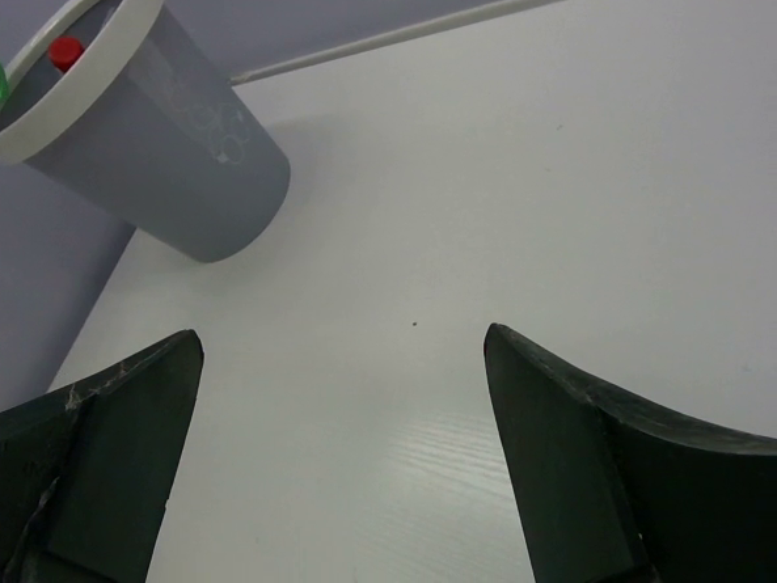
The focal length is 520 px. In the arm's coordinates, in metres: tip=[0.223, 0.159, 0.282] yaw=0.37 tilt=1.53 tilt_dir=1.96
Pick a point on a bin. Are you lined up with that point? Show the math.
Bin: pixel (168, 151)
Spot straight below the gripper: (564, 517)
Error right in the image ~ -0.267 m
Error up in the image ~ 0.344 m
Image right, in the arm's axes = (cos(yaw), sin(yaw)) = (cos(0.37), sin(0.37)) = (0.932, 0.362)
Image up, in the arm's axes = (-sin(yaw), cos(yaw)) = (-0.362, 0.932)
Move = error right * image right + error up * image up = -0.267 * (0.932, 0.362) + 0.344 * (-0.362, 0.932) = (-0.373, 0.224) m
Goal = tip + move = (0.223, 0.159) + (-0.373, 0.224) = (-0.150, 0.383) m
Length of the move = sqrt((-0.373)**2 + 0.224**2) = 0.435 m
Lined up (within 0.02 m)? 0.435 >= 0.02, so no
